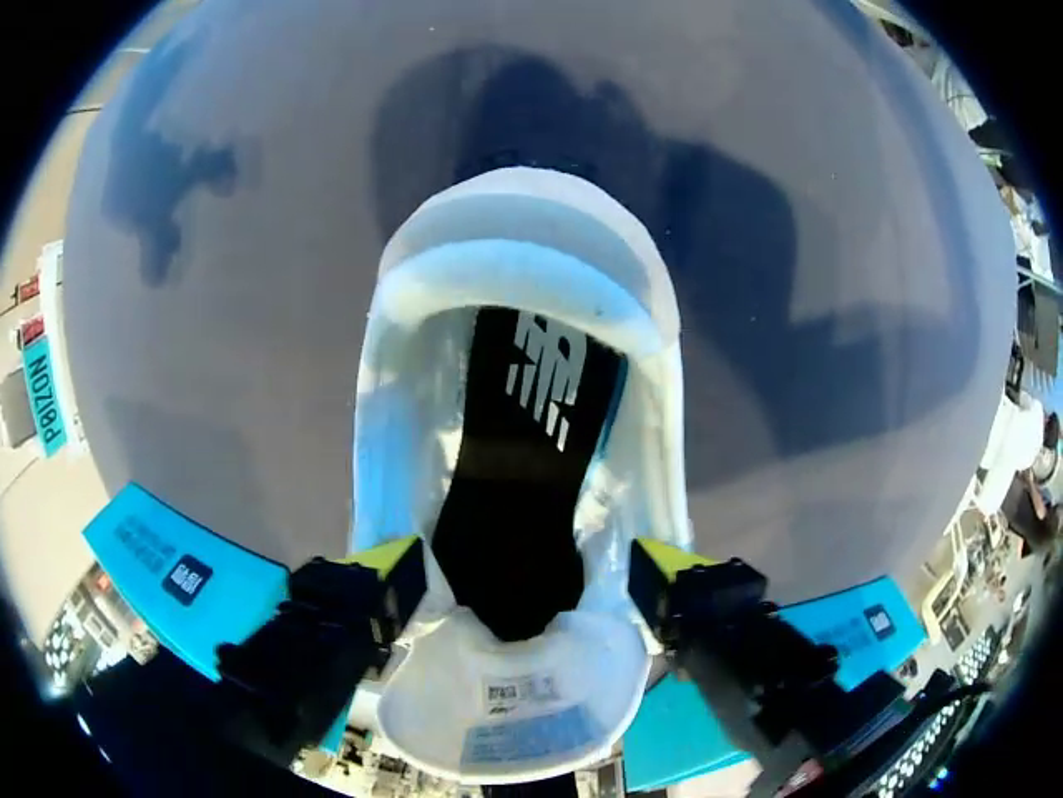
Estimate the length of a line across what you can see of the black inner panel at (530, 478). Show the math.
Actual span ≈ 5.2 cm
Opposite edges: (456, 464), (580, 488)
Apparent span = √((580 − 456)² + (488 − 464)²) = 126 px
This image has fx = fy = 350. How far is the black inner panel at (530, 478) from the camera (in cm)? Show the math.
Depth = focal length × actual span ÷ apparent span = 350 × 5.2 ÷ 126 = 14.4 cm
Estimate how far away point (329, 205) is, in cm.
13.6
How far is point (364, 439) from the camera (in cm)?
9.3
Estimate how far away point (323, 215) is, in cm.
13.8
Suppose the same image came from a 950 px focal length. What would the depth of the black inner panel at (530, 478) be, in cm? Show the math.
Depth = focal length × actual span ÷ apparent span = 950 × 5.2 ÷ 126 = 39.2 cm
